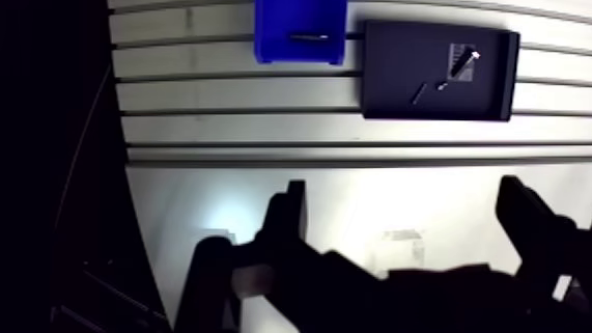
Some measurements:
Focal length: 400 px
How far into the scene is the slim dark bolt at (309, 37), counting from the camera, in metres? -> About 0.490 metres from the camera.
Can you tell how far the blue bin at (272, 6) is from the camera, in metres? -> Depth: 0.476 metres.
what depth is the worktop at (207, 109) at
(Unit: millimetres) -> Around 534 millimetres.
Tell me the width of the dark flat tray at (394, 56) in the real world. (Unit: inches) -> I'd estimate 5.1 inches.
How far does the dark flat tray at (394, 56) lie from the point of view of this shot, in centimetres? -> Somewhere near 50.7 centimetres.
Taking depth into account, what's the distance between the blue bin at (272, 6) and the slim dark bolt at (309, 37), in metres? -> Around 0.062 metres.
